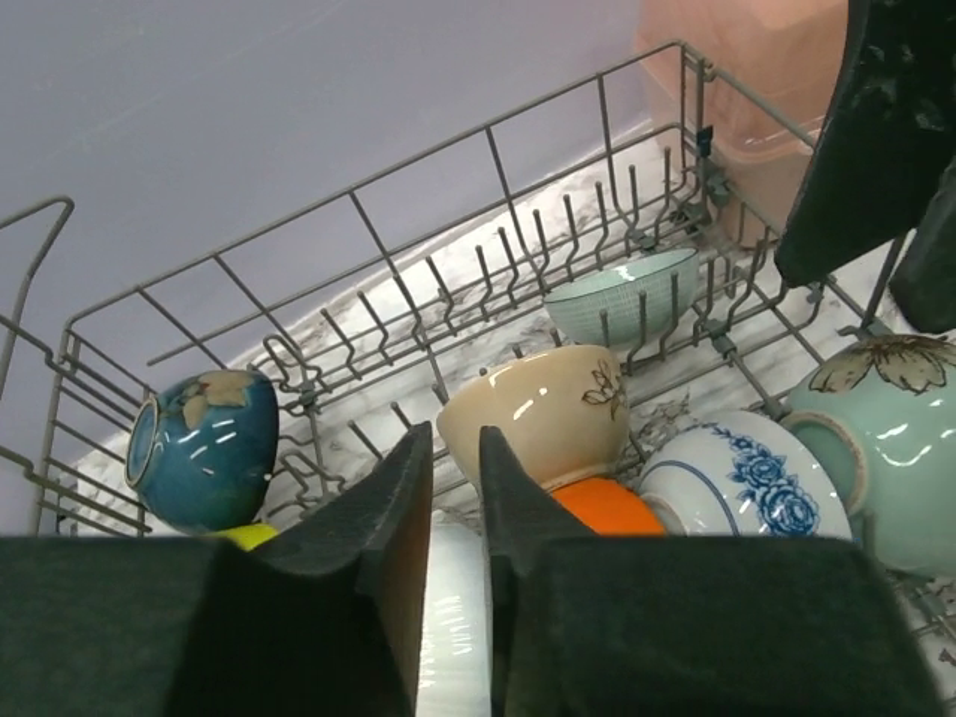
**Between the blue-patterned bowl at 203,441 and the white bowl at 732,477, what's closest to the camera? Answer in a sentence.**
Out of the blue-patterned bowl at 203,441 and the white bowl at 732,477, closest to the camera is the white bowl.

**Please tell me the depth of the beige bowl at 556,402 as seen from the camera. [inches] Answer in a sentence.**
In this image, the depth of the beige bowl at 556,402 is roughly 12.1 inches.

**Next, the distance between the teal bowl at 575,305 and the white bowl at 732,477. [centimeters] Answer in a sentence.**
Taking depth into account, the teal bowl at 575,305 and the white bowl at 732,477 are 16.1 centimeters apart.

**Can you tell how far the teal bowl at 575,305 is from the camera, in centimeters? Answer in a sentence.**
The camera sees the teal bowl at 575,305 at a depth of 38.6 centimeters.

